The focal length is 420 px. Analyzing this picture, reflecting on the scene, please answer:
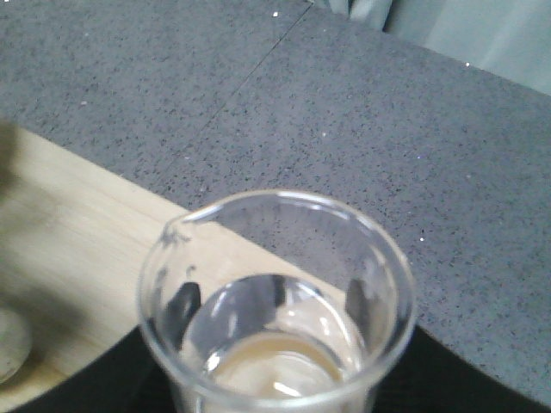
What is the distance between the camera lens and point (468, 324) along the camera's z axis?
0.280 metres

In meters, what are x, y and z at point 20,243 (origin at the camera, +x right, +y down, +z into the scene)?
(-0.151, 0.027, 0.249)

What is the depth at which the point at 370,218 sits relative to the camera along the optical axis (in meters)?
0.316

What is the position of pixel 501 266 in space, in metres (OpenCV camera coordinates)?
(0.163, 0.050, 0.311)

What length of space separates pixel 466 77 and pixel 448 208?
0.181 m

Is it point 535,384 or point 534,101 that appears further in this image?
point 534,101

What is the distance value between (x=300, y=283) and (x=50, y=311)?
186 millimetres

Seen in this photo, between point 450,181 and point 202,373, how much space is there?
30.6 centimetres

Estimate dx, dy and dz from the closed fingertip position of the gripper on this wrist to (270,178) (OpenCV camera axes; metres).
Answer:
(-0.007, -0.046, 0.210)

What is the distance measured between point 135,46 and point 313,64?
169 mm

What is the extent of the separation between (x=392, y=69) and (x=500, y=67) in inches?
4.69

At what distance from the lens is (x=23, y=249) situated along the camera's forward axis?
0.247 metres

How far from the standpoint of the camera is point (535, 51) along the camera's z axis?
422 millimetres

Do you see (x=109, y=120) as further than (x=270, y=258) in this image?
Yes

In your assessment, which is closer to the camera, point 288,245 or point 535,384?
point 288,245

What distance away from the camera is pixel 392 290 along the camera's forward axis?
104 mm

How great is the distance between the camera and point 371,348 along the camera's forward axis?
0.085 m

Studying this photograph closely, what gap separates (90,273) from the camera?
244 mm

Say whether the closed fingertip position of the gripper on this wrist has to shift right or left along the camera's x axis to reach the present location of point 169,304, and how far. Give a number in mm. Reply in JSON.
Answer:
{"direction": "left", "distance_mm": 24}

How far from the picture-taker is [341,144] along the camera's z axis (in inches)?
14.20

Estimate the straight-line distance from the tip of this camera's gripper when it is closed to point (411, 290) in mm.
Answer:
114

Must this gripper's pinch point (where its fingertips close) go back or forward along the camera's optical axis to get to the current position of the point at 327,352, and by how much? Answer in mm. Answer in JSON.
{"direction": "back", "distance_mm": 20}

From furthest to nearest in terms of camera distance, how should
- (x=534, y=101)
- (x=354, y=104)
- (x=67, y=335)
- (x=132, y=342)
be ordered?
(x=534, y=101)
(x=354, y=104)
(x=67, y=335)
(x=132, y=342)

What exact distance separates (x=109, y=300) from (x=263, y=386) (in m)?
0.170

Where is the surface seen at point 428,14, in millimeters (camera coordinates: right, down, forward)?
(165, -202, 468)

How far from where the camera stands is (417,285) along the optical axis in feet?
0.956

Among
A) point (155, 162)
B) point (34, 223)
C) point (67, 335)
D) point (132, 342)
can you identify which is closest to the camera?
point (132, 342)
